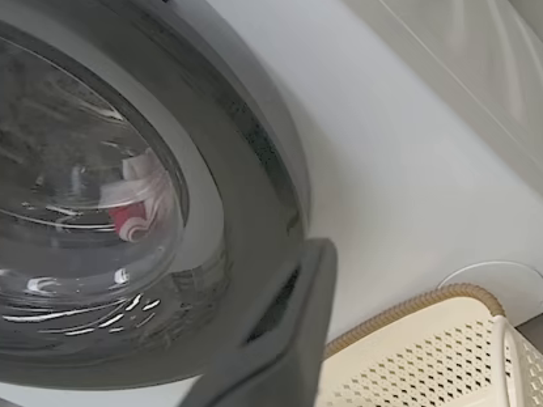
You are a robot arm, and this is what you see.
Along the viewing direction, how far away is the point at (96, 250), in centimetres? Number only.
65.8
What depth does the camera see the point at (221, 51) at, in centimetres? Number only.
43.5
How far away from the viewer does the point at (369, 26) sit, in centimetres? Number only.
40.7
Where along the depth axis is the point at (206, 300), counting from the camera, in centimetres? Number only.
55.1
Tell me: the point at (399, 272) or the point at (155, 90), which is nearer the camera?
point at (155, 90)
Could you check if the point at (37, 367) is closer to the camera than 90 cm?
Yes.
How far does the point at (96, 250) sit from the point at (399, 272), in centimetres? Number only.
28.3
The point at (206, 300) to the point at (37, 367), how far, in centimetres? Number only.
19.9
